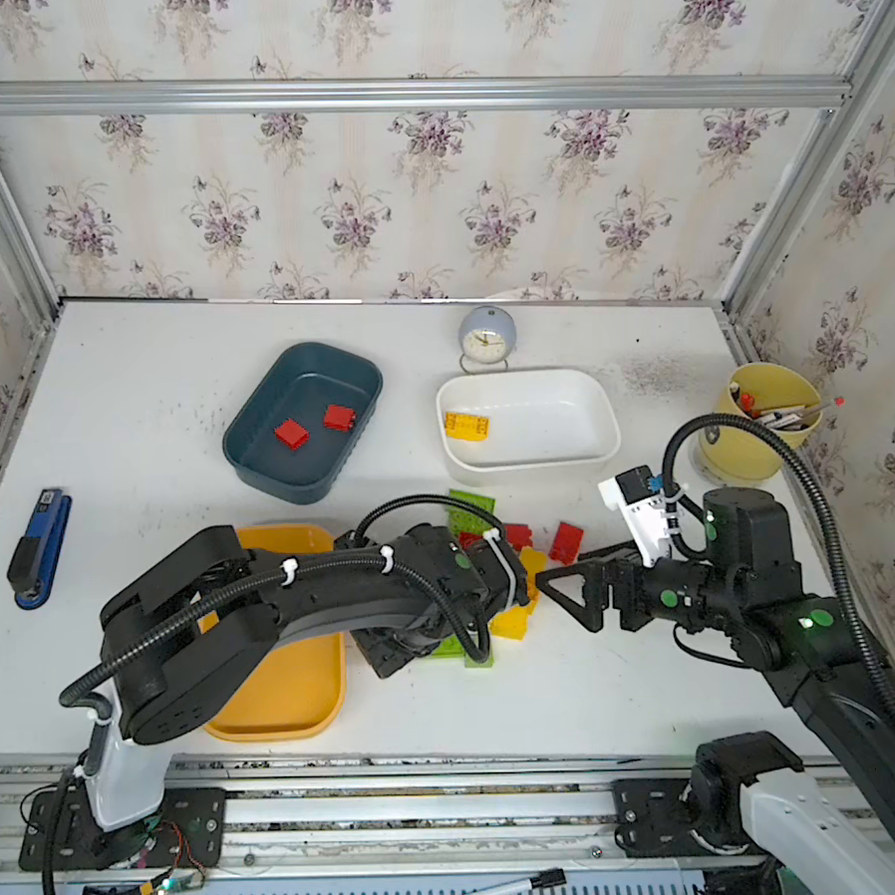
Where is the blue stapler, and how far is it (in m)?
(32, 569), 0.885 m
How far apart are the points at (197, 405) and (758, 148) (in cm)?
91.7
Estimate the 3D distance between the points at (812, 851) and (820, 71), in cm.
92.4
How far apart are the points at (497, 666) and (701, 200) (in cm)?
78.5
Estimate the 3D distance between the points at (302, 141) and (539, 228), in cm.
41.1
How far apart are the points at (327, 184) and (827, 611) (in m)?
0.870
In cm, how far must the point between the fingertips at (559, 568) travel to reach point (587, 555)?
4.8
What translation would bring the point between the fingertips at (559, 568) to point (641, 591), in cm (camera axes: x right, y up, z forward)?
5.4, 0.2, -8.9
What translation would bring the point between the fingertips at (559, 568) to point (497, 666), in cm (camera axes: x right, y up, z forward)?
-5.1, -13.8, 8.7
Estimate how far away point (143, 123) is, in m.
1.073
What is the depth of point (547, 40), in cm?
97.9
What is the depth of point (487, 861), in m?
0.730
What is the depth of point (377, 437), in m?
1.075
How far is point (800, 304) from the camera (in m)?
1.142
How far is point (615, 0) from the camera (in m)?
0.937
